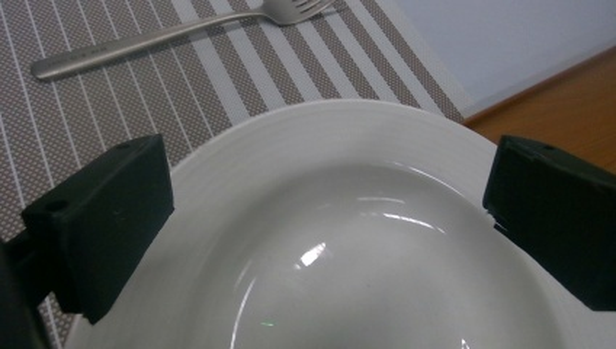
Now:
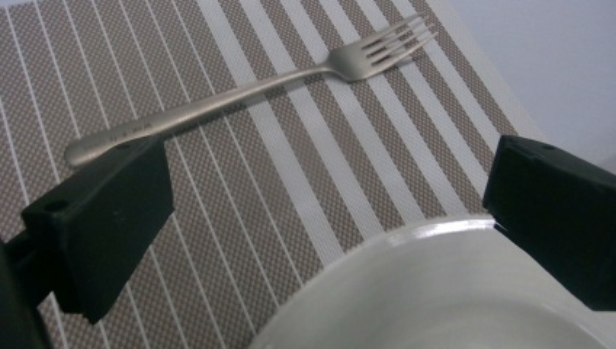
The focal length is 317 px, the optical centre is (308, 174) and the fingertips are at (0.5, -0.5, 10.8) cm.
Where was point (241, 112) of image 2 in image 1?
[186, 45]
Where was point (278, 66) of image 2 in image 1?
[217, 8]
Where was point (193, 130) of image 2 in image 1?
[144, 57]
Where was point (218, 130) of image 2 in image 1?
[166, 58]
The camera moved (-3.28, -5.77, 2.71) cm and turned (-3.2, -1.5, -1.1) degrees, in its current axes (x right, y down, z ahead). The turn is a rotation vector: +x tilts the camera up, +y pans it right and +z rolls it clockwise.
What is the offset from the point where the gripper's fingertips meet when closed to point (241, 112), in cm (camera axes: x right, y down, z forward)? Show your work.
Match in image 1: (186, 45)
Lens distortion: small
Without the rotation = (186, 45) rotated by (3.2, 1.5, 1.1) degrees = (195, 23)
Parallax in y = 23 - 112 = -89 px
Pixels from centre = 23 - 174 = -151 px
Depth = (focal length · move down - pixels from centre · move ahead) / parallax = (317 · (-5.77) - (-151) · 2.71) / (-89) = (-1829.09 - (-409.21)) / (-89) = -1419.88 / (-89) = 16.0 cm
Right of the camera = (x - centre x) · depth / focal length = (241 - 308) · 16.0 / 317 = -3.4 cm
Down from the camera = (y - centre y) · depth / focal length = (112 - 174) · 16.0 / 317 = -3.1 cm
From the fingertips = (right, down, depth) - fingertips = (-3.4, -3.1, 16.0) - (0.5, -0.5, 10.8) = (-3.9, -2.6, 5.2) cm
Between the fingers? no
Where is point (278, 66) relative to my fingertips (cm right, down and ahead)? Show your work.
Match in image 1: (217, 8)
Lens distortion: small
Without the rotation = (217, 8) rotated by (3.2, 1.5, 1.1) degrees = (227, -16)
Parallax in y = -16 - 66 = -82 px
Pixels from centre = -16 - 174 = -190 px
Depth = (focal length · move down - pixels from centre · move ahead) / parallax = (317 · (-5.77) - (-190) · 2.71) / (-82) = (-1829.09 - (-514.9)) / (-82) = -1314.19 / (-82) = 16.0 cm
Right of the camera = (x - centre x) · depth / focal length = (278 - 308) · 16.0 / 317 = -1.5 cm
Down from the camera = (y - centre y) · depth / focal length = (66 - 174) · 16.0 / 317 = -5.5 cm
From the fingertips = (right, down, depth) - fingertips = (-1.5, -5.5, 16.0) - (0.5, -0.5, 10.8) = (-2.0, -5.0, 5.2) cm
Between the fingers? no
